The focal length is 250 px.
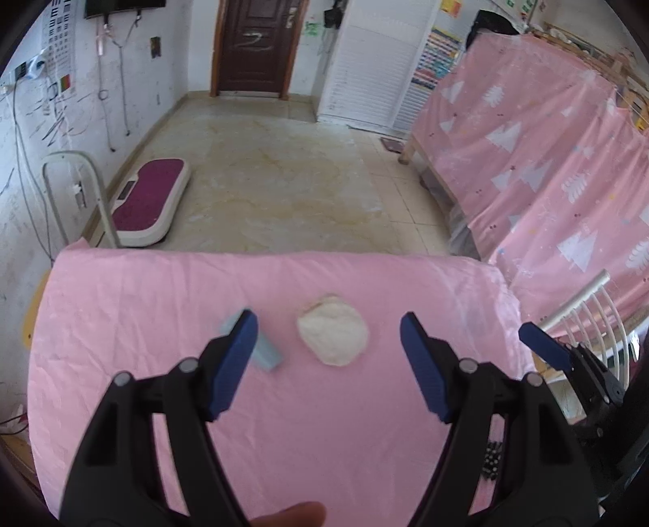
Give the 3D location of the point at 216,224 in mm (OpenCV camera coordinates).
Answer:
(-561, -158, 1170)

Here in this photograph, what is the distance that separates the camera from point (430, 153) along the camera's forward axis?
5.246 ft

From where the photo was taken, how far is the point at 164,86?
4.763 feet

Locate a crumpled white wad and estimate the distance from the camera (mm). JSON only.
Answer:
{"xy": [333, 341], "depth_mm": 172}

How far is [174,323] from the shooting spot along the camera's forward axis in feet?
0.558

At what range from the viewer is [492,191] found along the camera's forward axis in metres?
1.152

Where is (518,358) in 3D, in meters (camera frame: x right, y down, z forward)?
(0.233, 0.125, 0.221)

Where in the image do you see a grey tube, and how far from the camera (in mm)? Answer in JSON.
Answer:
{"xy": [268, 353], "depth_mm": 165}

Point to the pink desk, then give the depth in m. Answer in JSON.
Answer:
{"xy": [162, 292], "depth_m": 0.181}

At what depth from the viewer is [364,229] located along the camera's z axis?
140.1 centimetres

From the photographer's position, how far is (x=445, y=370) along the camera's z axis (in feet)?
0.235

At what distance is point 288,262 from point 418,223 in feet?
4.879

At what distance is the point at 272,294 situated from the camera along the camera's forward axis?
209 mm

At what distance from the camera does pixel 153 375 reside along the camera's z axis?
0.140 m

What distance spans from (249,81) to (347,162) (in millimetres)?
1603

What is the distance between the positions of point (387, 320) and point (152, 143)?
2124mm

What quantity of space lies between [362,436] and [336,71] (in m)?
2.388

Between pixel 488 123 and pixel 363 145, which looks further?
pixel 363 145

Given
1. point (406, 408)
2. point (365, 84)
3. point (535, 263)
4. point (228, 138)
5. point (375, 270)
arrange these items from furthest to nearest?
point (365, 84), point (228, 138), point (535, 263), point (375, 270), point (406, 408)

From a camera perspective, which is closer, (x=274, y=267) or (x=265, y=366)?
(x=265, y=366)
